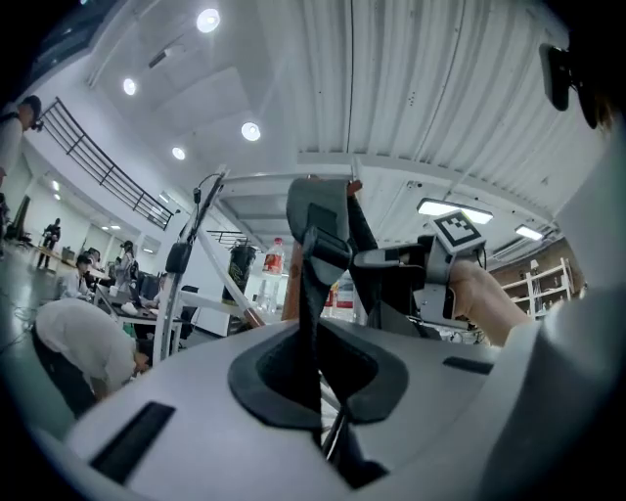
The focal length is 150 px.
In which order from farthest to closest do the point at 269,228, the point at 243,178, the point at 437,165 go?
the point at 437,165 → the point at 269,228 → the point at 243,178

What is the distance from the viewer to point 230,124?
1.04 m

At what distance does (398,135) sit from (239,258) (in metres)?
1.55

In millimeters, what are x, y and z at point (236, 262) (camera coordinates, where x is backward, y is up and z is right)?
(-441, -42, -246)

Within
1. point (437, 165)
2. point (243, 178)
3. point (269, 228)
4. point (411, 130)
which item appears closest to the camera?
point (243, 178)

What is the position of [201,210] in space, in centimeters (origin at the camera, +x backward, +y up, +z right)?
(-45.8, 14.2, -41.1)

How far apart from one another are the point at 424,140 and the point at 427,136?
4.7cm

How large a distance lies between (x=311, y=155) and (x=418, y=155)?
3.500 feet

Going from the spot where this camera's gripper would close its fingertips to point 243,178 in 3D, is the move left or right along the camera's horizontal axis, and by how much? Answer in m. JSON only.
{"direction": "left", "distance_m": 0.286}

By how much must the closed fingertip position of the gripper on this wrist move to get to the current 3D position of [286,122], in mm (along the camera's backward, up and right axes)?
(-756, 971, -204)

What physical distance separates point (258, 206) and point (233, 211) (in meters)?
0.16

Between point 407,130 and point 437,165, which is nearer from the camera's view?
point 407,130

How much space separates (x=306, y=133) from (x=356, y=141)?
1.517ft

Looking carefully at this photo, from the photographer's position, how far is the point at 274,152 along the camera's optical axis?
1135 mm

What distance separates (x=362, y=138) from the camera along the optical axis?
112.1 centimetres

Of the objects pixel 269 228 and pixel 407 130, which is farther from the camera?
pixel 407 130

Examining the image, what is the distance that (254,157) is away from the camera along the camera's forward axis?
4.314 ft

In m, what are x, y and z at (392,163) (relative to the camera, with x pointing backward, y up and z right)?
(-1.199, 0.820, 0.760)

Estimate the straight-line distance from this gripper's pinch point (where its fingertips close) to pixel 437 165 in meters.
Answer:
1.93

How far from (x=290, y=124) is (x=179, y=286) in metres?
1.24

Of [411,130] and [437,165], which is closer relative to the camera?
[411,130]

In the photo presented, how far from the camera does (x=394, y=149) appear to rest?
1.15 metres

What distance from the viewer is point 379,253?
198mm

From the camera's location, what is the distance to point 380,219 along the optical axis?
2306 mm

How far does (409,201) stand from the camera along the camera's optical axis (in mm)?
1763

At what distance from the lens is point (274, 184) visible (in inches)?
20.04
